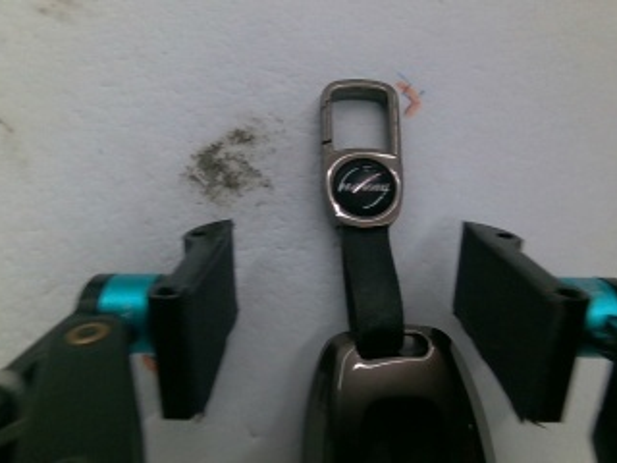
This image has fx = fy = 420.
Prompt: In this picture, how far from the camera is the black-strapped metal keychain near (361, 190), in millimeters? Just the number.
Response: 107

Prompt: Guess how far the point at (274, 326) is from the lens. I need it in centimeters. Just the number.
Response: 10.8

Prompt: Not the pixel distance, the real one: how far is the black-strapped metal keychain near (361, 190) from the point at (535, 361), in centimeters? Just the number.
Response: 5.5

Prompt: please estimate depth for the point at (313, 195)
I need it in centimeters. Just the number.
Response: 11.6

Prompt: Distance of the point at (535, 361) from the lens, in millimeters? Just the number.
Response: 70

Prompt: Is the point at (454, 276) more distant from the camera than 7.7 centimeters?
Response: yes

